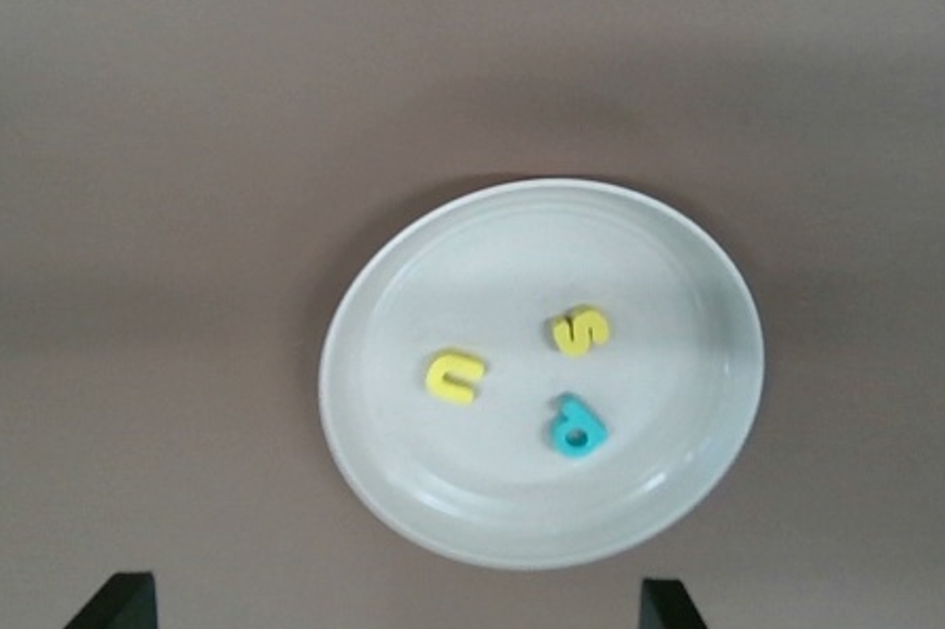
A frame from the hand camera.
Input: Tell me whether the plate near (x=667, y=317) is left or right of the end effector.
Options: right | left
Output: right
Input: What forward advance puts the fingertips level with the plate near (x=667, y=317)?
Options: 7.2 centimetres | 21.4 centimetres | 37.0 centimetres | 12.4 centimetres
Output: 21.4 centimetres
